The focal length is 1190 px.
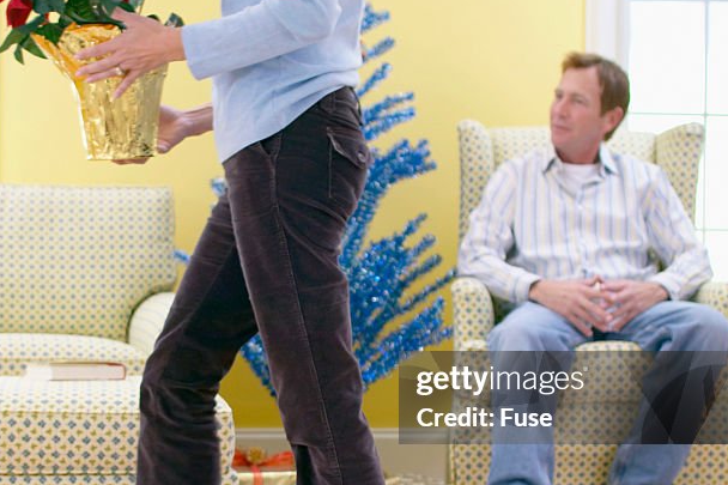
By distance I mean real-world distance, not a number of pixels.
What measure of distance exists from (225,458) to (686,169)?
1.78 meters

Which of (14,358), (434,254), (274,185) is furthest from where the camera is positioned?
(434,254)

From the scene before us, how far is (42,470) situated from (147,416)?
457 millimetres

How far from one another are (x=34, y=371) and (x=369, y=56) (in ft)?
4.37

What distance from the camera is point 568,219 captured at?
309 cm

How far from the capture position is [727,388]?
111 inches

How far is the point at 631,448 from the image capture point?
2780 mm

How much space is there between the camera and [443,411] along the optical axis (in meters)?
3.52

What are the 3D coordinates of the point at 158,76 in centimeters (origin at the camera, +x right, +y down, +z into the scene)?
(-29, -24, 168)

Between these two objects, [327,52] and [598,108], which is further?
[598,108]

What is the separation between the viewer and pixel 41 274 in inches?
123

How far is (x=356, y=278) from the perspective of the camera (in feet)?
9.77

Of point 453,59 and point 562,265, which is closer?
point 562,265

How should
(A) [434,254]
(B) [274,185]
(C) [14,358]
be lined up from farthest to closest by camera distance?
1. (A) [434,254]
2. (C) [14,358]
3. (B) [274,185]

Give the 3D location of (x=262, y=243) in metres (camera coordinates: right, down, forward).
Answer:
(-0.13, 0.00, 1.53)

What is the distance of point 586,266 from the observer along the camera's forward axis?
119 inches

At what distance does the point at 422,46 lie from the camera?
3.74 meters

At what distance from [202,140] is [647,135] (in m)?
1.33

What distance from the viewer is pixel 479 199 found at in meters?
3.30

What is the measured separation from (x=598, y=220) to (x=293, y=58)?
5.58 feet

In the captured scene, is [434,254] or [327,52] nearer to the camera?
[327,52]

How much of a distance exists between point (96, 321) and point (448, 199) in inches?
47.7

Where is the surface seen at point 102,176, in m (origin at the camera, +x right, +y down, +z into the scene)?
(-0.81, -0.20, 3.63)
